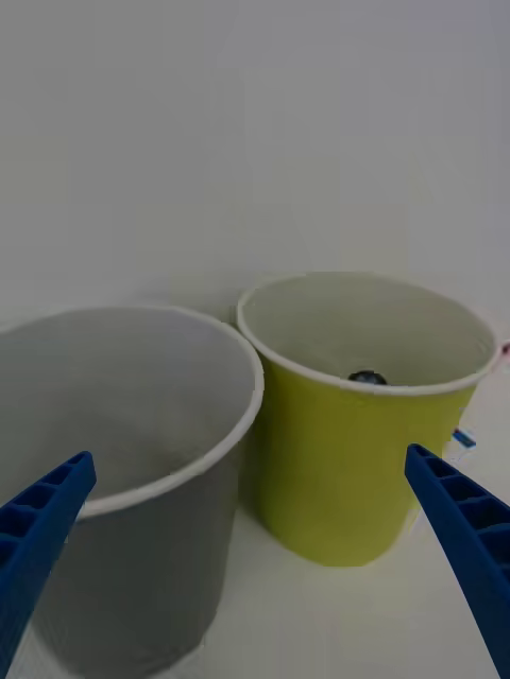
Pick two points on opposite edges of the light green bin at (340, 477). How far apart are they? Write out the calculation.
Real size ≈ 28.1 cm
Edges: (263, 524), (396, 280)
Size in the image = √((396 − 263)² + (524 − 280)²) = 278 px
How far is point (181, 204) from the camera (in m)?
0.362
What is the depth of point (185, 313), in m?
0.325
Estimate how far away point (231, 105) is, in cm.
34.6
